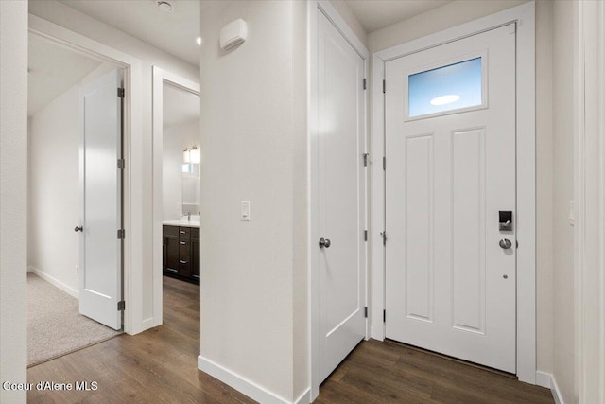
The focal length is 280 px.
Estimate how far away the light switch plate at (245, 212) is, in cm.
175.8
